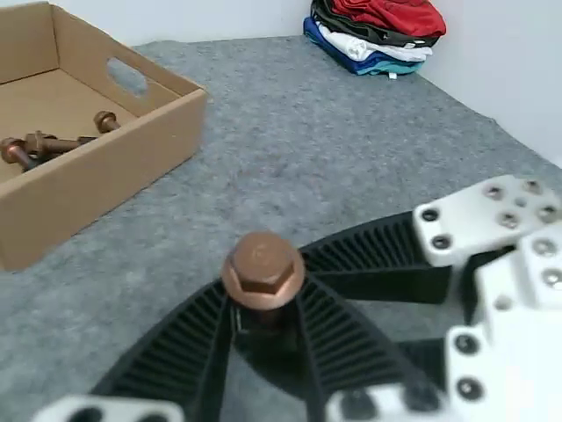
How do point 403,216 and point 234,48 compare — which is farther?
point 234,48

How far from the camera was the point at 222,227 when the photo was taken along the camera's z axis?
0.324 meters

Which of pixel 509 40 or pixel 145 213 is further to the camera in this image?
pixel 509 40

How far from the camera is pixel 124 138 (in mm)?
277

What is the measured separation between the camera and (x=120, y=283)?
26.6 centimetres

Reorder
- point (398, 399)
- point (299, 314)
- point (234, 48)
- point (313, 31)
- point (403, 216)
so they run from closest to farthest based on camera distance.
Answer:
point (398, 399) < point (299, 314) < point (403, 216) < point (234, 48) < point (313, 31)

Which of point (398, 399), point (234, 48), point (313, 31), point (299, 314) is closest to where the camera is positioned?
point (398, 399)

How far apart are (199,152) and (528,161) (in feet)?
1.531

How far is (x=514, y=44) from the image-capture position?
578mm

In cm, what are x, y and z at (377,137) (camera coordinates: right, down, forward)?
(12.2, -9.2, 49.4)

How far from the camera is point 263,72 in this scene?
53.5 centimetres

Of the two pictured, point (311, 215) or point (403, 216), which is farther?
point (311, 215)

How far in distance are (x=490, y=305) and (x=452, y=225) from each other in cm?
2.7

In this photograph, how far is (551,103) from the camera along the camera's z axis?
0.569m

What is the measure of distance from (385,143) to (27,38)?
1.289ft

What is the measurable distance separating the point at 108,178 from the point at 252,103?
9.10 inches

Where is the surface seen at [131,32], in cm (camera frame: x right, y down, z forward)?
(-18.2, -22.0, 48.8)

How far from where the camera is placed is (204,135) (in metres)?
0.400

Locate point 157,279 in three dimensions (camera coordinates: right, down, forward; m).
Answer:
(-0.084, 0.047, 0.275)

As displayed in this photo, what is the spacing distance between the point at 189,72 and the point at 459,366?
46.1 centimetres

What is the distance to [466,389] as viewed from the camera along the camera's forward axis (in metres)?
0.093

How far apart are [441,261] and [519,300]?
23 mm

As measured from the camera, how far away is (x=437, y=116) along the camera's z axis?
587 mm
